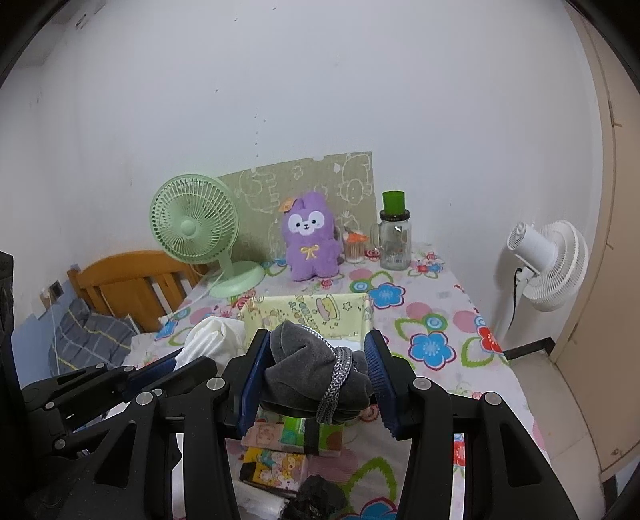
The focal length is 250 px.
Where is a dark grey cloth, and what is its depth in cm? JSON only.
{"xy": [296, 383], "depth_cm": 9.2}
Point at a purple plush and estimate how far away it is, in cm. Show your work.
Pixel: (307, 224)
Edge pixels: (284, 239), (333, 232)
Size in pixels = √((333 − 284)² + (239 − 232)²) = 49 px
Actual size ≈ 12.5 cm
Depth = focal length × actual size ÷ size in pixels = 250 × 12.5 ÷ 49 = 63.8 cm
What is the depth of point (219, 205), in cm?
47.6
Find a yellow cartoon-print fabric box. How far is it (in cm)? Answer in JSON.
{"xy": [341, 317], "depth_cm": 38.3}
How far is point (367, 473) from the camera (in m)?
0.213
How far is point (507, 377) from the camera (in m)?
0.270
